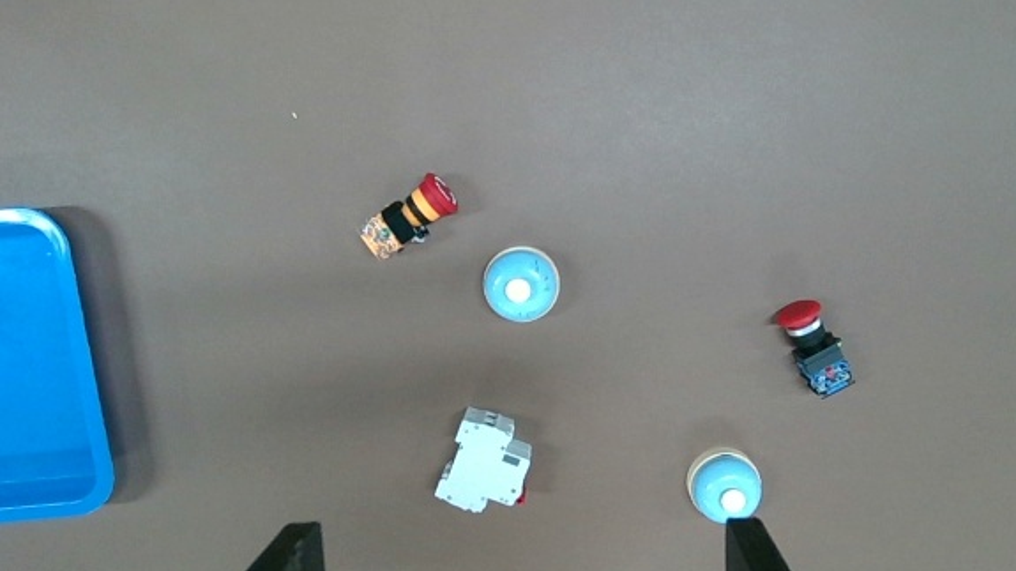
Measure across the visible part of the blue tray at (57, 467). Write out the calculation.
True size: about 24.8 cm
Edge pixels: (57, 227), (57, 515)
Apparent size = 515 - 227 = 288 px
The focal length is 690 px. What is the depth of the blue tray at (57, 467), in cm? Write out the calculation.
Depth = focal length * true size / apparent size = 690 * 24.8 / 288 = 59.4 cm
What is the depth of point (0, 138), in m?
0.561
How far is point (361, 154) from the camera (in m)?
0.566
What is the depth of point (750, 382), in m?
0.600
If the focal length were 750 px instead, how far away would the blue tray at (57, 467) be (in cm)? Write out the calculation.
Depth = focal length * true size / apparent size = 750 * 24.8 / 288 = 64.6 cm
